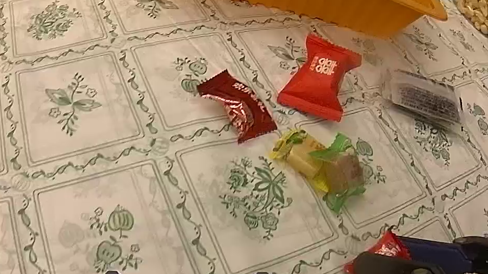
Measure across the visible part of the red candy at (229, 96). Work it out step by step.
Real size: about 5.0 cm
Opposite edges: (213, 76), (260, 134)
Size in the image = sqrt((260 - 213)^2 + (134 - 76)^2) = 75 px
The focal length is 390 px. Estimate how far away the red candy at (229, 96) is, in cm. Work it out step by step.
Depth = focal length * real size / size in the image = 390 * 5.0 / 75 = 26.0 cm
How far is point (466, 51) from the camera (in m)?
0.34
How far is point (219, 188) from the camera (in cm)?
22.6
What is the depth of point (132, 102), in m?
0.25
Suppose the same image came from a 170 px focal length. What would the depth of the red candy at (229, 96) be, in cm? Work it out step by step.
Depth = focal length * real size / size in the image = 170 * 5.0 / 75 = 11.3 cm
